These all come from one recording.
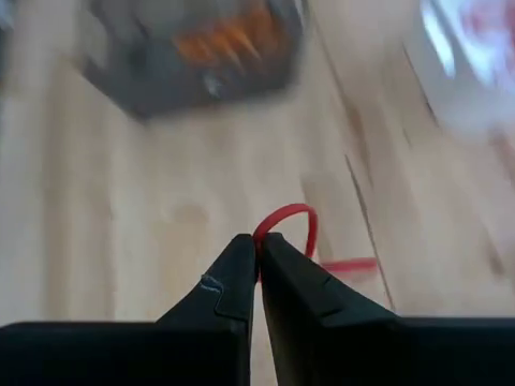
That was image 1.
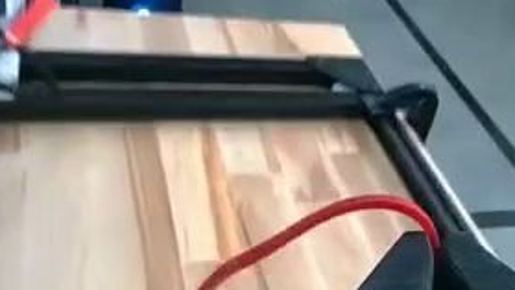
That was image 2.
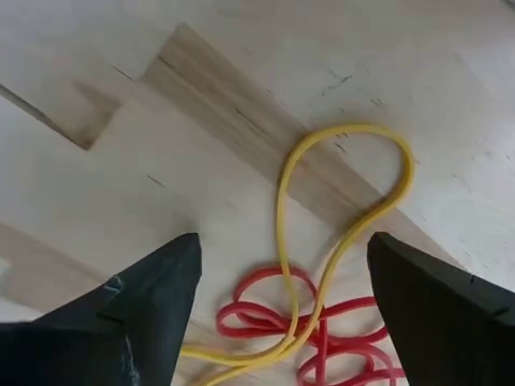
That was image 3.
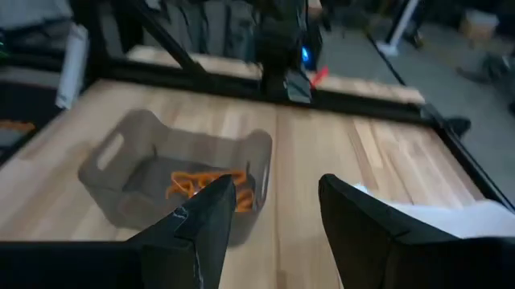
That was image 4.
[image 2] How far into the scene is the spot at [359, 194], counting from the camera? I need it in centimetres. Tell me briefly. Maybe 46.6 cm.
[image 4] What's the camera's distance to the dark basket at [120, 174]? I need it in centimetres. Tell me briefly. 33.8 cm.
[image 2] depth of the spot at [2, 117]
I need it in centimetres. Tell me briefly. Roughly 48.0 cm from the viewpoint.
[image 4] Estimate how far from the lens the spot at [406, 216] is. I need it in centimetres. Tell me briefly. Somewhere near 7.0 cm.
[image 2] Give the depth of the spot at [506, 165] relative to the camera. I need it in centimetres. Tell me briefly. 202.0 cm or so.
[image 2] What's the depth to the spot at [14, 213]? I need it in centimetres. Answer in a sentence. It's roughly 41.2 cm from the lens.
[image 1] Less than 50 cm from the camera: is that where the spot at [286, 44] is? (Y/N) Y
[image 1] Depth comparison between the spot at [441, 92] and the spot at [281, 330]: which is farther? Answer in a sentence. My answer is the spot at [441, 92].
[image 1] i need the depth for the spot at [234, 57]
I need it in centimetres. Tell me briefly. Close to 34.8 cm.
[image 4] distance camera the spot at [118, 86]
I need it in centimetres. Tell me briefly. Estimated at 53.3 cm.
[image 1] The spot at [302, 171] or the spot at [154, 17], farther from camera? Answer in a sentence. The spot at [154, 17] sits farther back.
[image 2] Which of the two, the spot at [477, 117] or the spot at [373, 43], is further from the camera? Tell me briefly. the spot at [373, 43]
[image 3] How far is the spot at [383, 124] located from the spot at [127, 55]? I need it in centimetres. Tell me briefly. Just about 7.5 cm.
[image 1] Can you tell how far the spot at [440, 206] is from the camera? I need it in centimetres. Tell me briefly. Roughly 29.1 cm.
